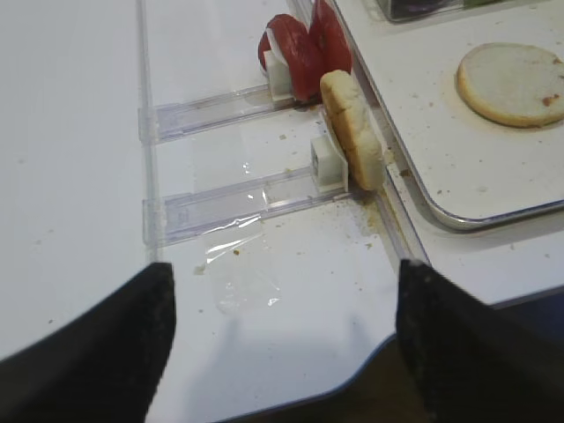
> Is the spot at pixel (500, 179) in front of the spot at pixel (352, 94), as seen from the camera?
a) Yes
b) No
b
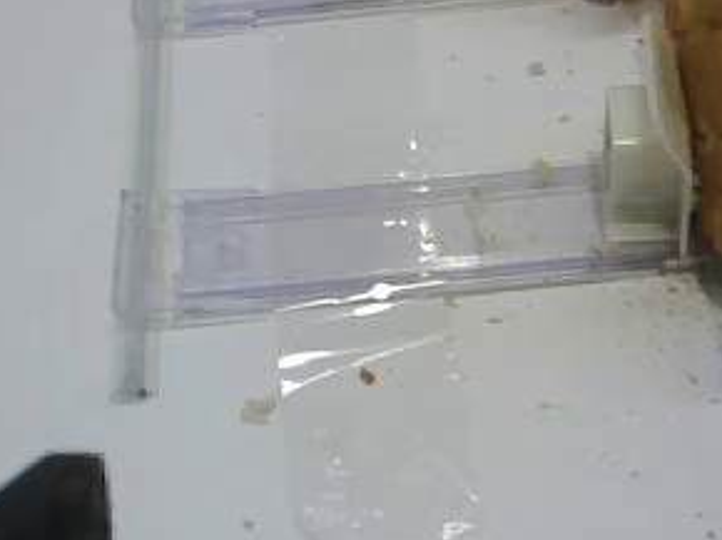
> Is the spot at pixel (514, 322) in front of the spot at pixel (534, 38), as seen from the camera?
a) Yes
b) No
a
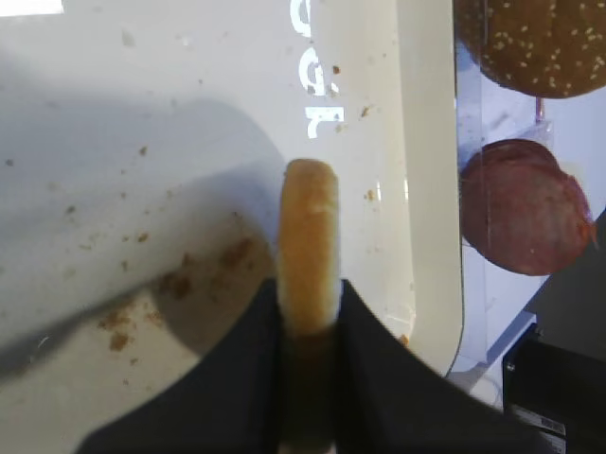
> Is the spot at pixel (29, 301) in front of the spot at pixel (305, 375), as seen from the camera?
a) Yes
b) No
b
